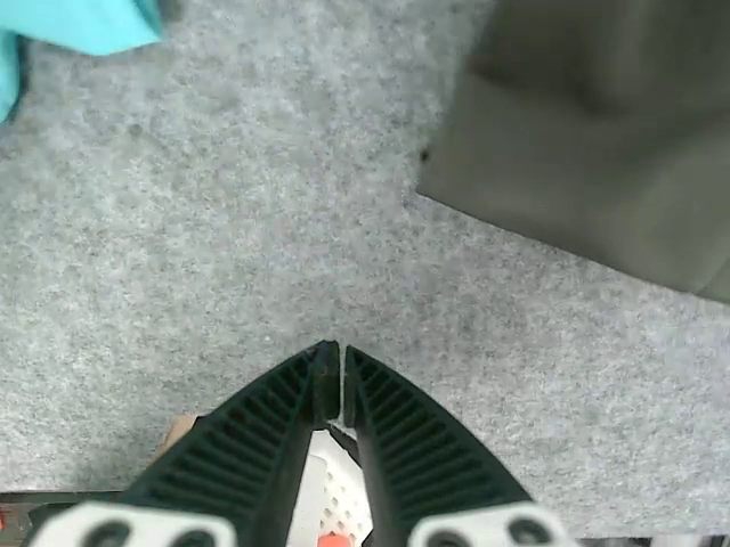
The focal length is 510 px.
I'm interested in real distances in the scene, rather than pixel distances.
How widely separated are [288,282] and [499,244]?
0.297ft

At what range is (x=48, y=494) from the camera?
0.944 feet

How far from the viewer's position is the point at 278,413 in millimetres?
107

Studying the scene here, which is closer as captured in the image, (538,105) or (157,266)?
(538,105)

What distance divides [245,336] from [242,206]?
0.063 meters

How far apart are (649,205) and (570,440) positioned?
5.46 inches

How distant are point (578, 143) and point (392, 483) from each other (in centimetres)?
12.5

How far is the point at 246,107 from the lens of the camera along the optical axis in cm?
19.0

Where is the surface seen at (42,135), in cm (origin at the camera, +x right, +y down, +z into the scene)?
(-12.7, -5.3, 19.7)

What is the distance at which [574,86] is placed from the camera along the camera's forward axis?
0.514 feet

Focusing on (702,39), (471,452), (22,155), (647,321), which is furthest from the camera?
(647,321)

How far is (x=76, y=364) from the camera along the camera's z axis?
0.246 m

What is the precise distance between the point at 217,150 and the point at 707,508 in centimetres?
30.7

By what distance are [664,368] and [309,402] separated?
191 millimetres

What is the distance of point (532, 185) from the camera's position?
0.174 m

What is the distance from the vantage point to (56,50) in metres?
0.183

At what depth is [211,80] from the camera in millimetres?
186

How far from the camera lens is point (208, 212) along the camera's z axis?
0.209 meters

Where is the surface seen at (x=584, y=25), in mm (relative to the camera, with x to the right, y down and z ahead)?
(60, -72, 148)

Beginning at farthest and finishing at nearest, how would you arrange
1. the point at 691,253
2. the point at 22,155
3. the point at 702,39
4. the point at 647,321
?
the point at 647,321, the point at 22,155, the point at 691,253, the point at 702,39

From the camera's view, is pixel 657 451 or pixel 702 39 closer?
pixel 702 39

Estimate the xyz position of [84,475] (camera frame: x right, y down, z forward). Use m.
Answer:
(-0.158, 0.109, 0.279)
